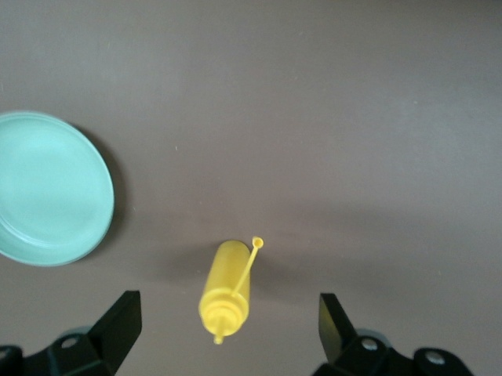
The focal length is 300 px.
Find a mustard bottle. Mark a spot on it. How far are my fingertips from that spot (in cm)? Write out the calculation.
Where the fingertips would meet: pixel (232, 299), depth ≈ 16.4 cm
Mustard bottle: pixel (228, 292), depth ≈ 29.1 cm
Ahead = object depth − fingertip depth = 29.1 − 16.4 = 12.7 cm
Right of the fingertips ≈ -1.3 cm
Down from the fingertips ≈ 4.0 cm
Distance = √(ahead² + right² + down²) = √(12.7² + (-1.3)² + 4.0²) = 13.4 cm
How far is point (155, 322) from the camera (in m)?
0.449
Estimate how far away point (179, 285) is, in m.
0.437
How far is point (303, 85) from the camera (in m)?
0.384
